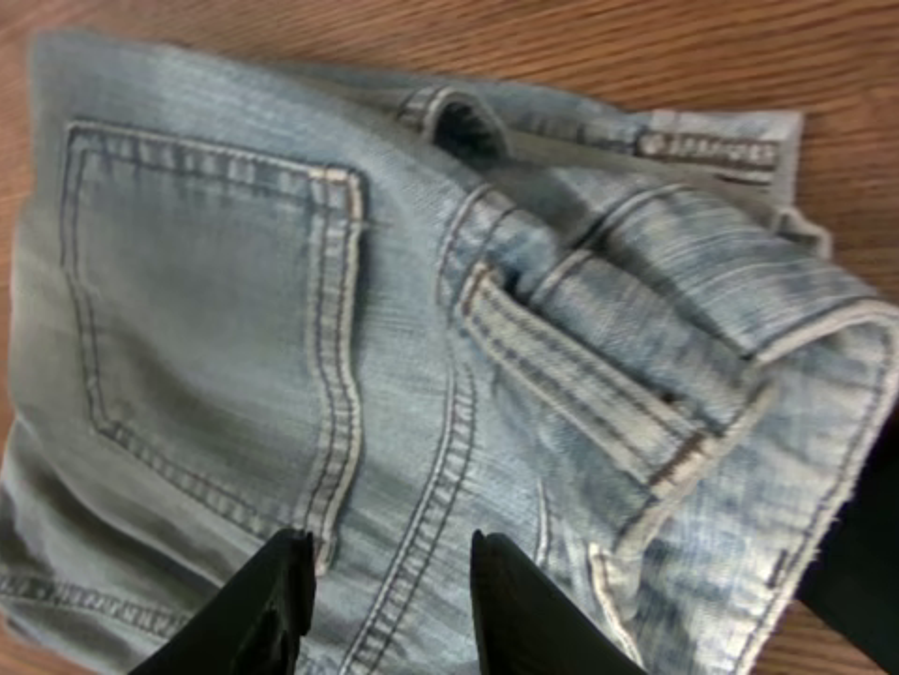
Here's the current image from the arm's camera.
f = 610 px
Is the closest approach of the TCP's axis to the denim at pixel (x=427, y=308) within 30 millimeters?
a. Yes
b. No
a.
Tell me how much farther the gripper must advance to line up with the denim at pixel (x=427, y=308).
a. 65 millimeters
b. 96 millimeters
c. 209 millimeters
d. 142 millimeters
b.
